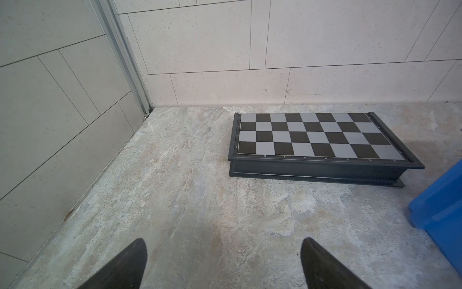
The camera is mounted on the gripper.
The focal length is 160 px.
**Question:** Horizontal alignment with the folded chessboard at (312, 135) requires moving which way, left or right?
**Answer:** right

